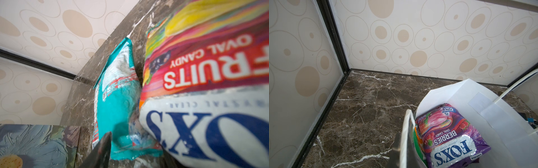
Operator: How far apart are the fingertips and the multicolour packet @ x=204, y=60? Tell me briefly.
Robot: I estimate 8.5 centimeters.
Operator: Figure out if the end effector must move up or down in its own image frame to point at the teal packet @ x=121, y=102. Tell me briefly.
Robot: Up, in its own frame.
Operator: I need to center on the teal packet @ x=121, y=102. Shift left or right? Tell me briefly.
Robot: Going by the photo, left.
